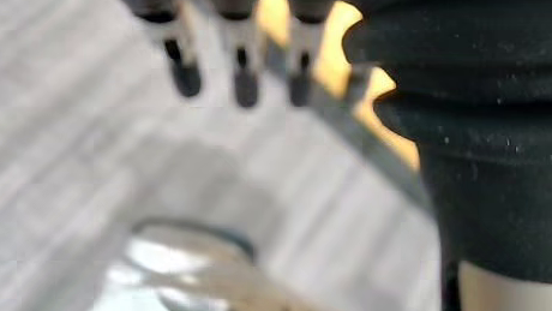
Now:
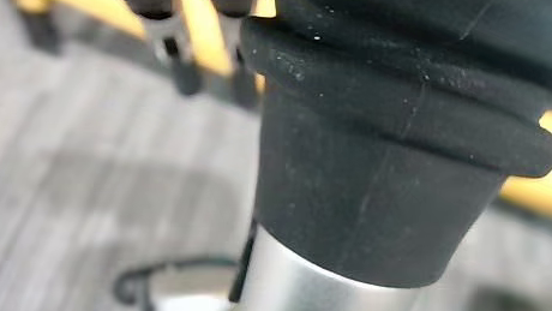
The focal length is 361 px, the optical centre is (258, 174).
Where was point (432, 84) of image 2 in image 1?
moved
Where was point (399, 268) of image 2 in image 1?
moved
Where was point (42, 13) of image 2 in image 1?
out of view
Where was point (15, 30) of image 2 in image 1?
out of view
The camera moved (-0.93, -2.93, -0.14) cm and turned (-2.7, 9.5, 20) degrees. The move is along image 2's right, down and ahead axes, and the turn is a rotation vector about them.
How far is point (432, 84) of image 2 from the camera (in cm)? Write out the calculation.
In image 1: it moved, so can't triangulate
Estimated depth ≈ 6.2 cm
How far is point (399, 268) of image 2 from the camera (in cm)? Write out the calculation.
In image 1: it moved, so can't triangulate
Estimated depth ≈ 8.1 cm
